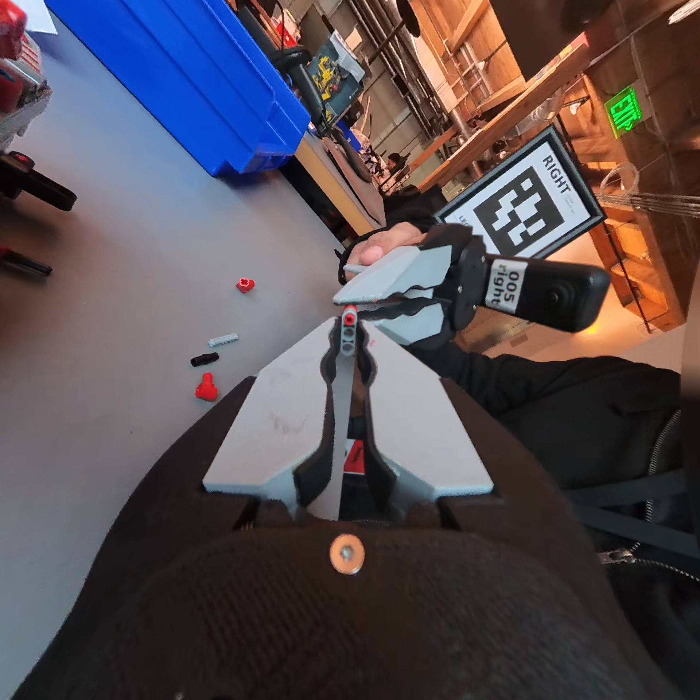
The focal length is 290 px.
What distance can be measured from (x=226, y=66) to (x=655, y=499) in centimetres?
50.8

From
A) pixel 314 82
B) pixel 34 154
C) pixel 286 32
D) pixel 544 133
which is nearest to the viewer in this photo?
pixel 34 154

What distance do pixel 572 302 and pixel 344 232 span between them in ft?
1.621

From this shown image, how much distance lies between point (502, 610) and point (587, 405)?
1.208ft

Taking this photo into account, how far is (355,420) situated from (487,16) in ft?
20.598

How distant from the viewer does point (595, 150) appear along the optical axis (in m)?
3.676

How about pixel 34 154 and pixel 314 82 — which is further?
pixel 314 82

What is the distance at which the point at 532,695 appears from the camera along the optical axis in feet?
0.121

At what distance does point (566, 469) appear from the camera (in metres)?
0.287

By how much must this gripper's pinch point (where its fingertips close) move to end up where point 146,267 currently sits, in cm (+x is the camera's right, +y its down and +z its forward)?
(-12.0, -3.4, 2.1)

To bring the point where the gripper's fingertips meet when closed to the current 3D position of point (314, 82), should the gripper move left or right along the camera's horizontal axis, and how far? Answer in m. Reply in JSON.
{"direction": "left", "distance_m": 0.082}

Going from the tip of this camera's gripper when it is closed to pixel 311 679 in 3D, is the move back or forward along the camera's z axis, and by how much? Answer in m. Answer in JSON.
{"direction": "back", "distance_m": 0.114}

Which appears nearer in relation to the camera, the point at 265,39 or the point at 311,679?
the point at 311,679

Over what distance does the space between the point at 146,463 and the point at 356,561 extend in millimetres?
107

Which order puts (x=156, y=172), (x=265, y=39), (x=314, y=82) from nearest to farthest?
(x=156, y=172), (x=314, y=82), (x=265, y=39)

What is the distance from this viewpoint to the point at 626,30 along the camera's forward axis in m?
2.523

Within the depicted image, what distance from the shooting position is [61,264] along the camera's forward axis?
13.6 cm

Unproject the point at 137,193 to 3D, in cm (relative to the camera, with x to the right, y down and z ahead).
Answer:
(-14.7, -10.8, 20.3)

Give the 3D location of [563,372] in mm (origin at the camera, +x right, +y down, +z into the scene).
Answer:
(277, 29, 382)

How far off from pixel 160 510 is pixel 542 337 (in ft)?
19.348

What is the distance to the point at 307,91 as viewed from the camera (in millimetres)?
694

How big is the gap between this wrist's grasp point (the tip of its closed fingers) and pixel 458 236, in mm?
112

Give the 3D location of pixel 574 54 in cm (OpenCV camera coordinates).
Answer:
(200.2, -263.2, 261.6)

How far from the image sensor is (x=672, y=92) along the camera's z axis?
2713mm

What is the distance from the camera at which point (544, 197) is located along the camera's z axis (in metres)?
0.677

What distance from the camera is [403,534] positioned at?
0.053m
